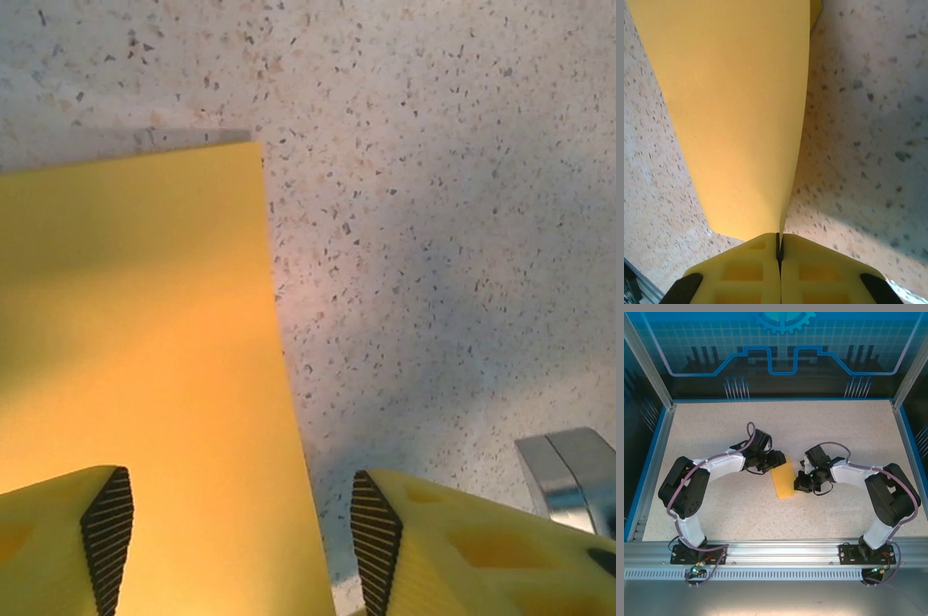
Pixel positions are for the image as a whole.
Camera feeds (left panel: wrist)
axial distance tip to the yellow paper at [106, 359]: 45 mm
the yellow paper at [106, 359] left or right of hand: left
